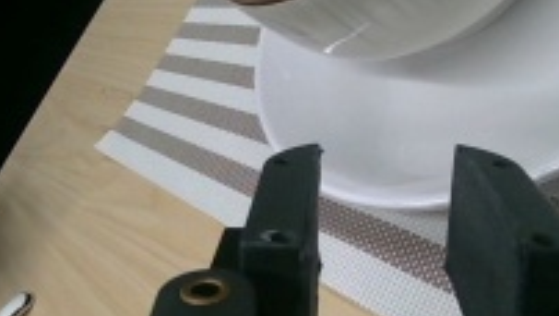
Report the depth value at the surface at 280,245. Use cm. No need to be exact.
About 7 centimeters
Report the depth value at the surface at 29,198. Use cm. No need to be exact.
About 43 centimeters
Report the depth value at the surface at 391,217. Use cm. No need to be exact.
About 19 centimeters
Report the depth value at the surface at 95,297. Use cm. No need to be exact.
About 30 centimeters
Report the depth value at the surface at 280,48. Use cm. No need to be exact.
About 25 centimeters
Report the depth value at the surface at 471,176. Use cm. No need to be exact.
About 9 centimeters
